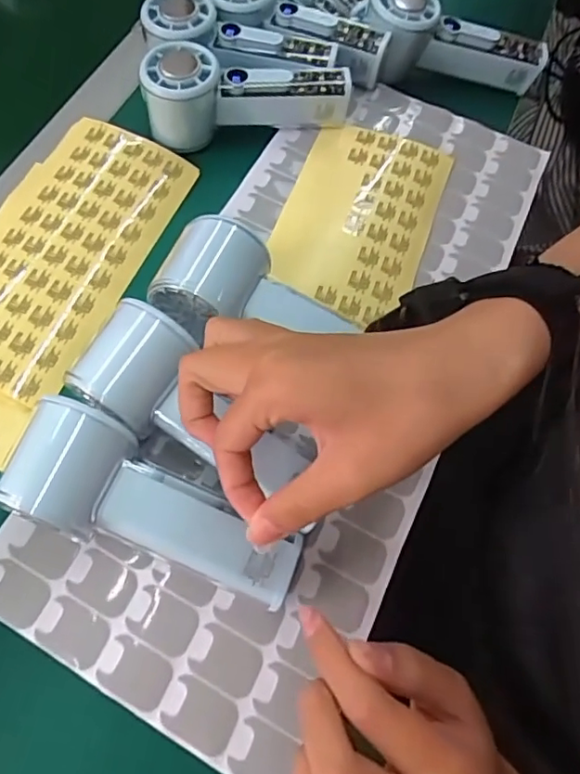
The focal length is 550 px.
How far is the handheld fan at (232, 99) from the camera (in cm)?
42.1
